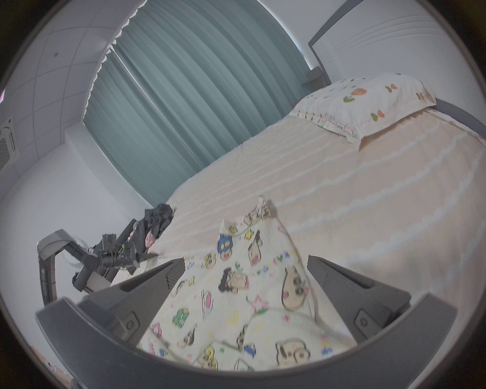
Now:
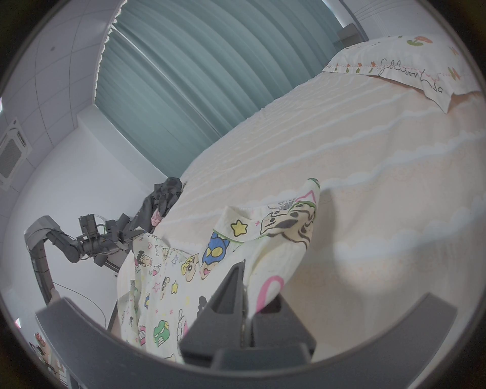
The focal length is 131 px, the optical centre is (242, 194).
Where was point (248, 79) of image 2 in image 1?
[229, 117]
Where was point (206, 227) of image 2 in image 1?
[207, 236]
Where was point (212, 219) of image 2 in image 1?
[211, 231]
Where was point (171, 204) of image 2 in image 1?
[164, 227]
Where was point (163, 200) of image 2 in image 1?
[156, 223]
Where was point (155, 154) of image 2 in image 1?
[138, 180]
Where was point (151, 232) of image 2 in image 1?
[146, 252]
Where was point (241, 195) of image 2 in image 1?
[229, 214]
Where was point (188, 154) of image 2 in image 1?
[172, 182]
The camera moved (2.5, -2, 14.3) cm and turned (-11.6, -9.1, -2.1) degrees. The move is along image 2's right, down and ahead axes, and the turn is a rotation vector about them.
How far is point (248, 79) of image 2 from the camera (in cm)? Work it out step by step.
Match in image 1: (229, 117)
Lens distortion: too large to triangulate
Depth: about 96.2 cm
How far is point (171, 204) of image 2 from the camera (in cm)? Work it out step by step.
Match in image 1: (164, 227)
Lens distortion: too large to triangulate
Depth: about 62.6 cm
